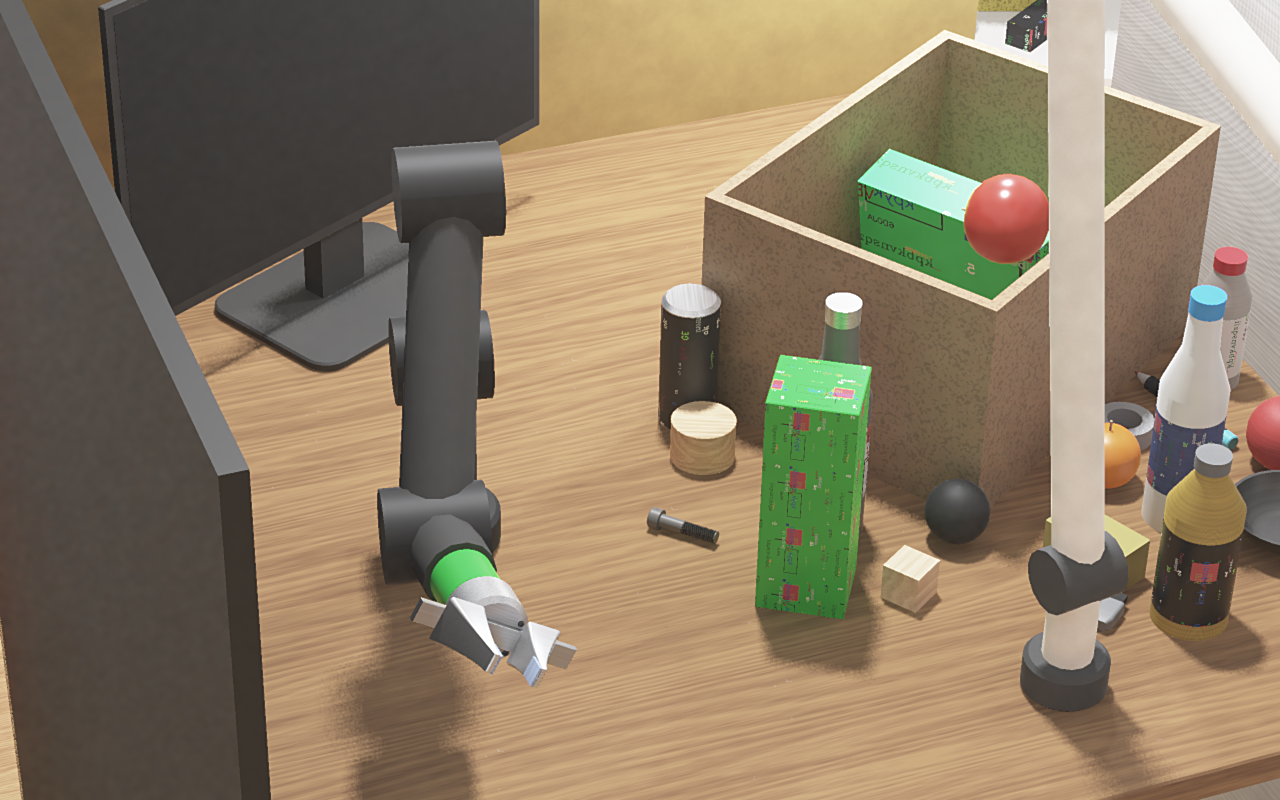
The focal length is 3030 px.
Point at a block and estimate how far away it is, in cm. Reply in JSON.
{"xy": [910, 578], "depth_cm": 253.7}
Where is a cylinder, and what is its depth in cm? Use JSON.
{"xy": [703, 438], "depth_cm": 268.4}
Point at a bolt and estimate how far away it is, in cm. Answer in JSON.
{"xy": [680, 526], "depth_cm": 262.3}
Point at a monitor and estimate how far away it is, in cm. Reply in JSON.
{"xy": [299, 146], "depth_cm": 278.4}
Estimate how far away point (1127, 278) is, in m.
2.747
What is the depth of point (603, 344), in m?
2.877
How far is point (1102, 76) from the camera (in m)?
2.219
